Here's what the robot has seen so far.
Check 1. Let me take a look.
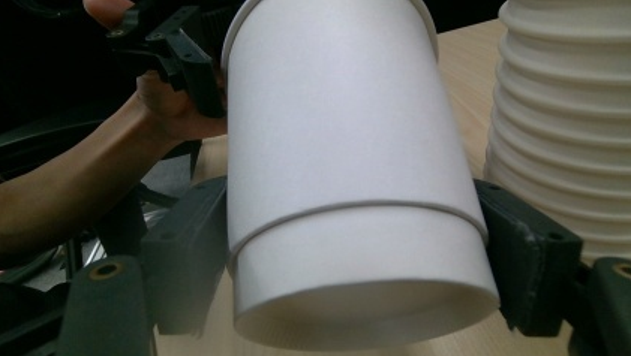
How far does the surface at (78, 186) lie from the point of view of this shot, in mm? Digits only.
251
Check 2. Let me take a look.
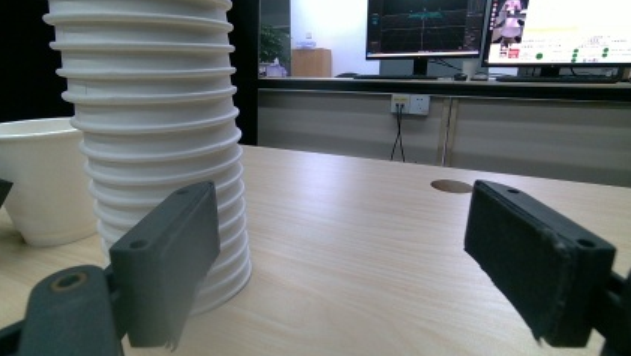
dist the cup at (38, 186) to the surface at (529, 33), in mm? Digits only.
1799
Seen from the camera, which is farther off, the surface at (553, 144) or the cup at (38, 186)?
surface at (553, 144)
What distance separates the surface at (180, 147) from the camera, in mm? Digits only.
160
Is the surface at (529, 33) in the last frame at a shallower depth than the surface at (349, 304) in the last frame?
no
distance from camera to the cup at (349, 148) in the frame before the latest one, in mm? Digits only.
63
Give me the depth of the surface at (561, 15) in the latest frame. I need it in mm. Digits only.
1377
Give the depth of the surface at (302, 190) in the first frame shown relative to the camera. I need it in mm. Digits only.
61
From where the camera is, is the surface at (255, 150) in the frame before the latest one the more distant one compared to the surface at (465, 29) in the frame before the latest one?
no
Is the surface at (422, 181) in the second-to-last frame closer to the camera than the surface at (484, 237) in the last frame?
yes
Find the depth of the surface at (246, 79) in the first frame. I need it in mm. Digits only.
81
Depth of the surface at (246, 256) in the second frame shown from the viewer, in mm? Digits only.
214
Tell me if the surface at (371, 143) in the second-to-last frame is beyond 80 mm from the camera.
no
